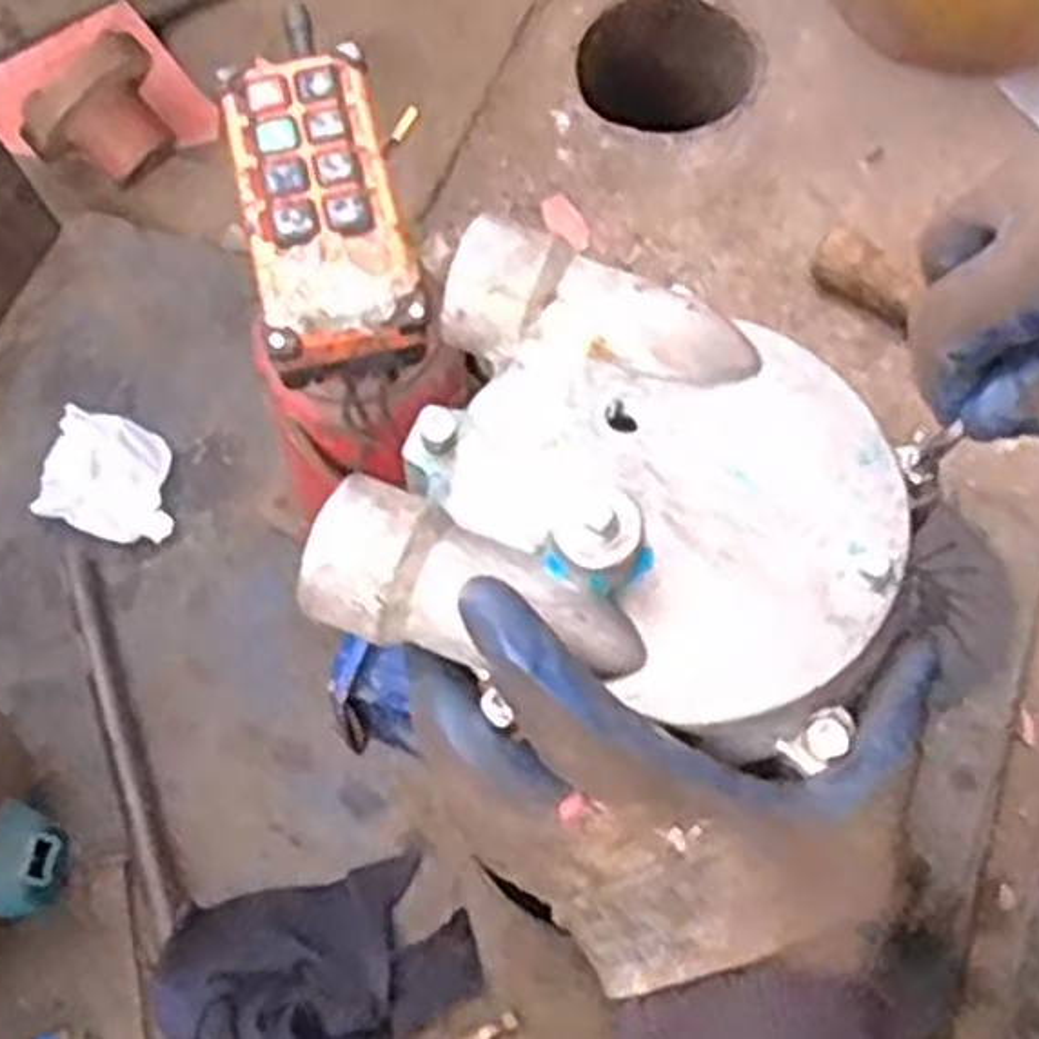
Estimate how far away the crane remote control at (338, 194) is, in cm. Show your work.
Edge pixels: (291, 4), (374, 359)
Actual span across the line of sight: about 17.2 cm
Span in pixels = sqrt((374 - 291)^2 + (359 - 4)^2) = 365 px
Focal length: about 1310 px
Distance = focal length * actual span / span in pixels = 1310 * 17.2 / 365 = 61.7 cm
